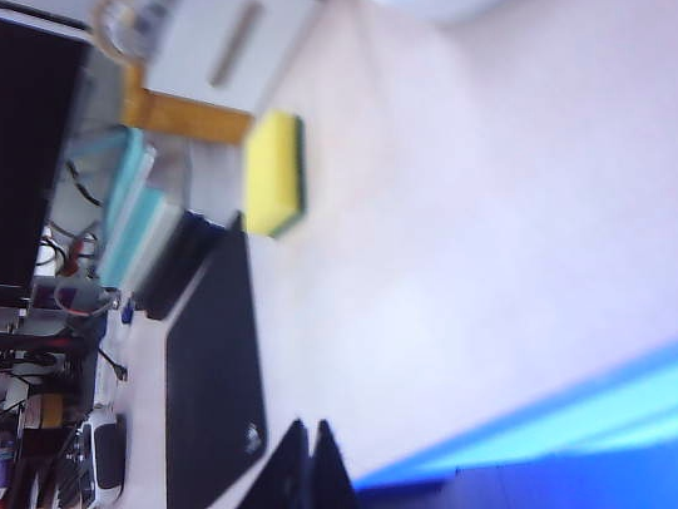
Identify the direction, left or right, in which the white organizer box at (x=236, y=26) must move to be horizontally centred in the picture.
Answer: Right
To get the white organizer box at (x=236, y=26) to the sponge at (x=272, y=152), which way does it have to go in the frame: down or up?
Answer: Down
